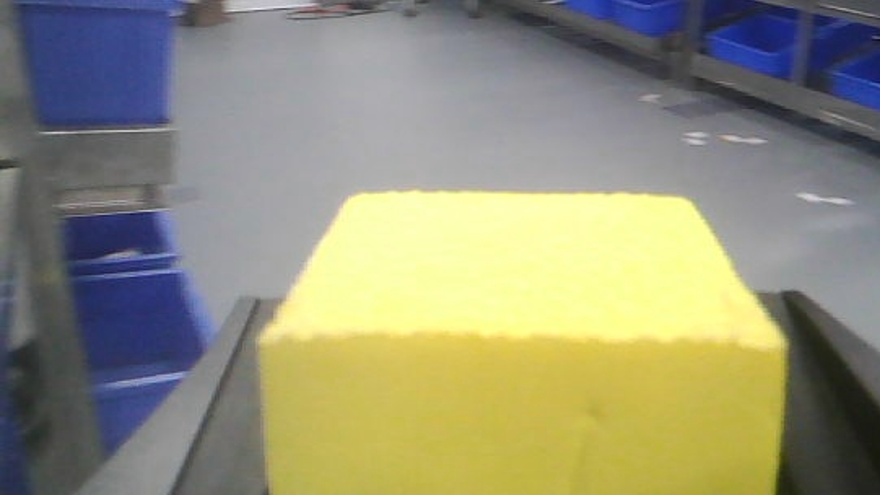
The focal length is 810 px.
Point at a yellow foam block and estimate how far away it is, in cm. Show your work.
Position in the image: (518, 368)
Edges: (259, 368), (786, 368)
Apparent span = 786 - 259 = 527 px
Real span ≈ 4.9 cm
Depth = focal length × real span / apparent span = 810 × 4.9 / 527 = 7.5 cm
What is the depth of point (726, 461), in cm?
7.7
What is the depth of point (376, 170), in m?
2.682
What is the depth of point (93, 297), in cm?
129.7
